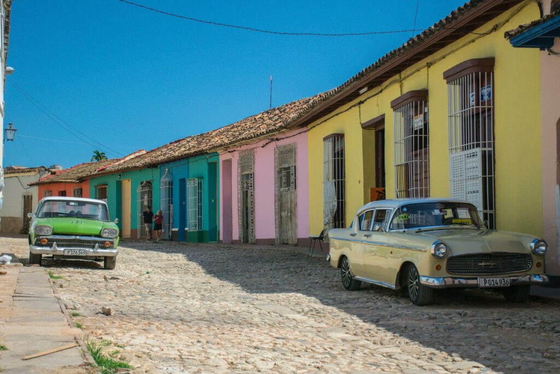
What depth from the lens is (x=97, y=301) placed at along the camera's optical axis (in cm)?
823

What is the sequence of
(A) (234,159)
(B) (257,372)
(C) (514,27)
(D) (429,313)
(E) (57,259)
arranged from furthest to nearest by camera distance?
(A) (234,159), (E) (57,259), (C) (514,27), (D) (429,313), (B) (257,372)

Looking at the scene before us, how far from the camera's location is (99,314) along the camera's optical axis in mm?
7188

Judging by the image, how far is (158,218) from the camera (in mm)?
28031

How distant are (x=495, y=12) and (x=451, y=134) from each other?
86.6 inches

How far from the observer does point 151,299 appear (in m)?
8.72

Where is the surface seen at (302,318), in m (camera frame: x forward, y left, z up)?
(7.38, -0.25, -1.48)

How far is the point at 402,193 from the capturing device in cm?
1332

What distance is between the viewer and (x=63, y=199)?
45.1ft

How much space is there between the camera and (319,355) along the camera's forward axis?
5457 mm

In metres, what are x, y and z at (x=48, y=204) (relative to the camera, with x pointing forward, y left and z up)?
(13.67, 4.84, -0.37)

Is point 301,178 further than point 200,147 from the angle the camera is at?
No

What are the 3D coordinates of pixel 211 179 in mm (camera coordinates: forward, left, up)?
(25312, 2642, 297)

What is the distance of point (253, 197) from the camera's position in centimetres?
2259

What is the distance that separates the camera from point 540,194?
9.08 meters

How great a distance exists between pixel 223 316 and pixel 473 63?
582 cm

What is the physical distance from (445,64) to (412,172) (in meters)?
2.25

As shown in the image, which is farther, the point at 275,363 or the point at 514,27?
the point at 514,27

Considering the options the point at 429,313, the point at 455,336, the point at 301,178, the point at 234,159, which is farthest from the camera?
the point at 234,159

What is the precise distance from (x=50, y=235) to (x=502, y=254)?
8466 mm

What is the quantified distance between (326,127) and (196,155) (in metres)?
9.91

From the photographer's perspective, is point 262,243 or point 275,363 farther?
point 262,243

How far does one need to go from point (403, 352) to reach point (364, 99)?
10571 mm
